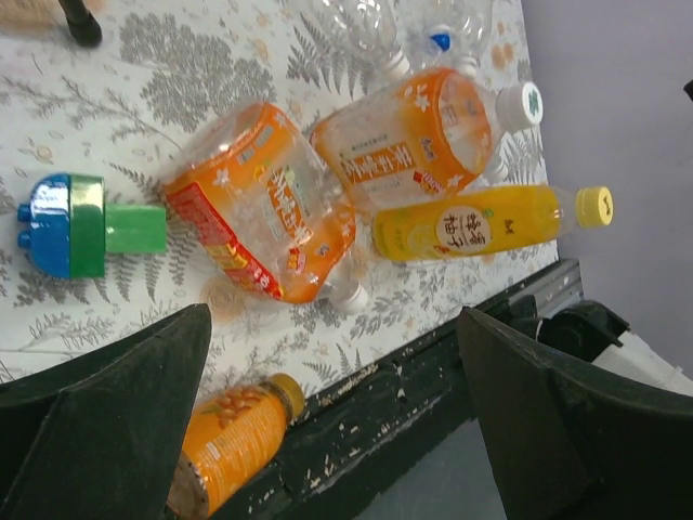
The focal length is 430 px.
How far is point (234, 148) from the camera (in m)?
0.28
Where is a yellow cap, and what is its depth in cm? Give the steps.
Location: (592, 200)
Edge pixels: (594, 186), (594, 226)
Size in the image = 226 − 186 = 40 px
True size ≈ 3.0 cm
Distance = focal length × true size ÷ size in the image = 430 × 3.0 ÷ 40 = 32.2 cm
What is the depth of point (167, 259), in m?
0.32
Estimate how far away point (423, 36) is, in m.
0.50
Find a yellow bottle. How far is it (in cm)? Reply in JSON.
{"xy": [509, 217], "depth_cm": 34.7}
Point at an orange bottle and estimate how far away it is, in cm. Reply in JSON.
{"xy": [234, 436], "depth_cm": 28.2}
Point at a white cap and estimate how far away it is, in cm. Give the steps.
Location: (518, 103)
Edge pixels: (512, 85), (526, 127)
Size in the image = √((526 − 512)² + (127 − 85)²) = 44 px
True size ≈ 2.9 cm
Distance = focal length × true size ÷ size in the image = 430 × 2.9 ÷ 44 = 28.3 cm
